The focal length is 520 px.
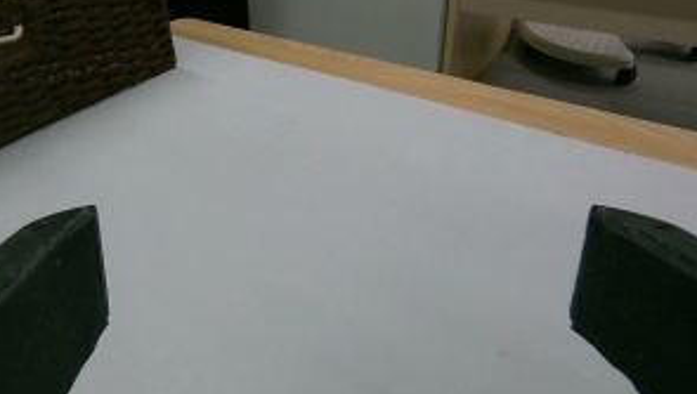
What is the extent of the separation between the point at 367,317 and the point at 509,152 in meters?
0.193

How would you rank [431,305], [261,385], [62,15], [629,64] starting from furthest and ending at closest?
[629,64] → [62,15] → [431,305] → [261,385]

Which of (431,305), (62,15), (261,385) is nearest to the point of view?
(261,385)

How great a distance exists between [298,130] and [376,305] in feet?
0.641

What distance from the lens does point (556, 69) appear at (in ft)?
6.128

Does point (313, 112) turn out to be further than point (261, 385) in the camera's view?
Yes

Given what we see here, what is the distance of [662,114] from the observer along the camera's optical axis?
1616 mm

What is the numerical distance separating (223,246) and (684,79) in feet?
6.298

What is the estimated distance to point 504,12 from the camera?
4.720 feet

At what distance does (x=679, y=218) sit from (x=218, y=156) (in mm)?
319

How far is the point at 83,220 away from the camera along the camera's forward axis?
7.9 centimetres

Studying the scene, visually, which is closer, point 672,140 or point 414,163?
point 414,163

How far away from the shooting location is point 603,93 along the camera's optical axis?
1727 mm

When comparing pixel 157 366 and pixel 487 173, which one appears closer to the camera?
pixel 157 366

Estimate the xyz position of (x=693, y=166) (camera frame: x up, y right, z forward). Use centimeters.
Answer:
(2.3, 25.6, 41.2)

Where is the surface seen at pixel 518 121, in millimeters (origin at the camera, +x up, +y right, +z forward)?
(67, 148, 469)

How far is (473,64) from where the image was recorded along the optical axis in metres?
1.776

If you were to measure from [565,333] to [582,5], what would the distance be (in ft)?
4.192

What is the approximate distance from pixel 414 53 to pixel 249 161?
129.8 cm

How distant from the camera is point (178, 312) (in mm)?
281

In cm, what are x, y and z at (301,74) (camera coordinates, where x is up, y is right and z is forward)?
(12.6, -4.9, 52.3)

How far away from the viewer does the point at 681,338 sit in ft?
0.258

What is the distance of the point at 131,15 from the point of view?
475 millimetres
